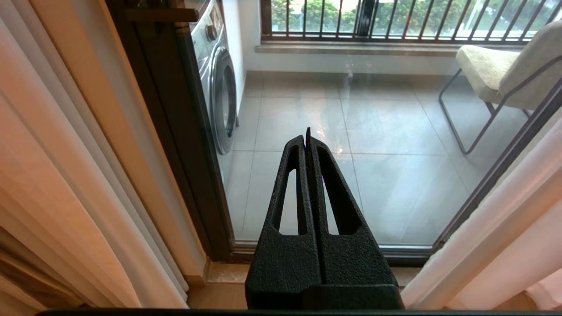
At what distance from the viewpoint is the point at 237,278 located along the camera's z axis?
1.141 meters

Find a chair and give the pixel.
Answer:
(505, 66)
